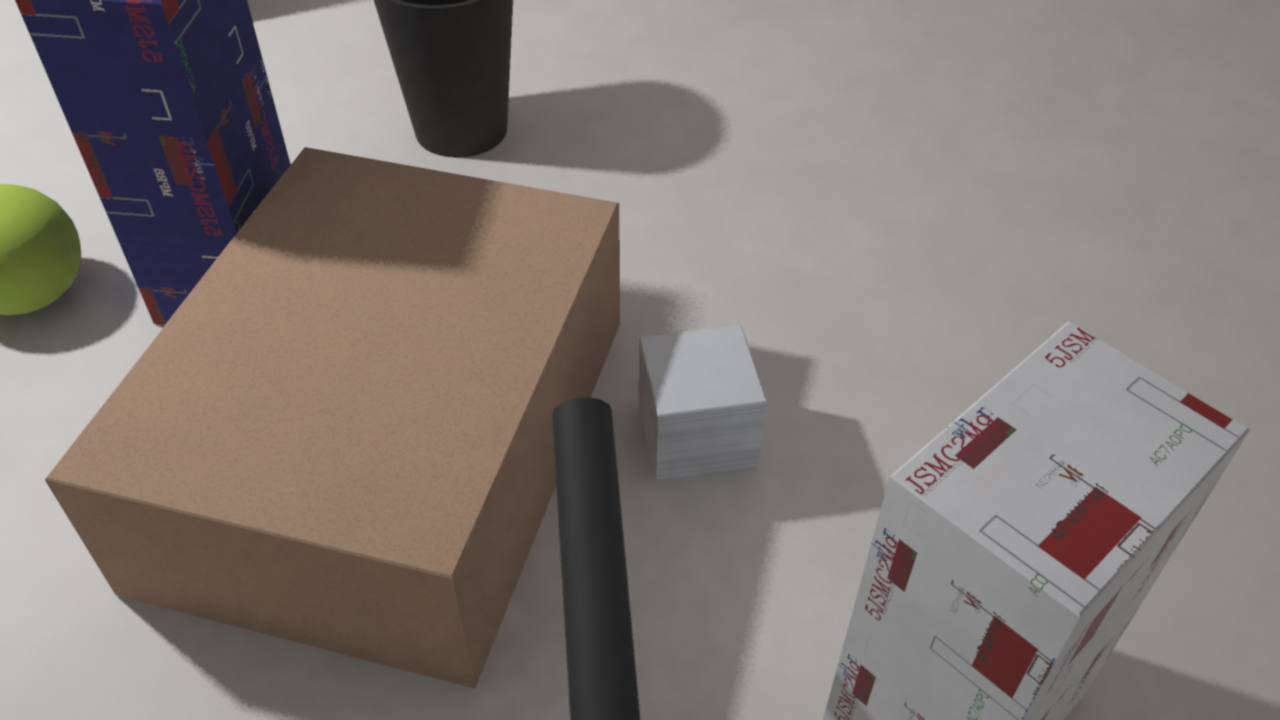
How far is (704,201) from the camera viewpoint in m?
0.681

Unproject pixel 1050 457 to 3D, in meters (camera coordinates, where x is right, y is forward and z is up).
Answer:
(0.120, 0.333, -0.028)

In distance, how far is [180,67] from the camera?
1.588ft

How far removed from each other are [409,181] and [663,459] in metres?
0.184

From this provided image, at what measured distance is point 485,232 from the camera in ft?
1.746

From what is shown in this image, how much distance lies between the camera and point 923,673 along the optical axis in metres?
0.369

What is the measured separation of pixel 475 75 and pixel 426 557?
34.6cm

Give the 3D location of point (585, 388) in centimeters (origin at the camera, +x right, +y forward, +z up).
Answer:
(-2.7, 55.7, -1.4)

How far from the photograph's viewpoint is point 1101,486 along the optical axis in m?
0.326

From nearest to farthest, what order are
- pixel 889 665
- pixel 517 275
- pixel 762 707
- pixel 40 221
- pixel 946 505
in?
1. pixel 946 505
2. pixel 889 665
3. pixel 762 707
4. pixel 517 275
5. pixel 40 221

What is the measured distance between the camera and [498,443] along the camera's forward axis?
446mm

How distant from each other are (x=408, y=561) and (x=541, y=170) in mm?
347

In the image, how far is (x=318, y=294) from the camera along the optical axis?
1.650 ft

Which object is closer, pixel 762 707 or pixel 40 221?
pixel 762 707

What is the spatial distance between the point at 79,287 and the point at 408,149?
0.206 m

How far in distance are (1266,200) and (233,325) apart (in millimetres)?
590

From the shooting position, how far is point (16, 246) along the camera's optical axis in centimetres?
57.0

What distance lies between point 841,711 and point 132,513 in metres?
0.278

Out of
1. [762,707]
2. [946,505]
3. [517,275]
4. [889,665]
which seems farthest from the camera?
[517,275]

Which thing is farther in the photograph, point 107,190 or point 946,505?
point 107,190

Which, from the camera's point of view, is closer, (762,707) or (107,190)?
(762,707)

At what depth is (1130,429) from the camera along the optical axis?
34.0cm

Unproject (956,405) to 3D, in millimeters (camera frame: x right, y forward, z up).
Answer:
(159, 573, -23)
